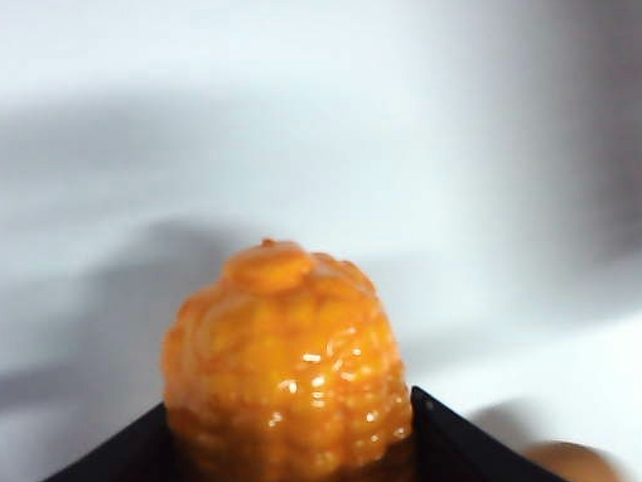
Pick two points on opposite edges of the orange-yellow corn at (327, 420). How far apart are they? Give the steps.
Physical size ≈ 4.4 cm
Edges: (179, 446), (412, 406)
Apparent size = √((412 − 179)² + (446 − 406)²) = 236 px
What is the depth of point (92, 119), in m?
0.18
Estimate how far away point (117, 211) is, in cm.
18.3
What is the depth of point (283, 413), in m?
0.09
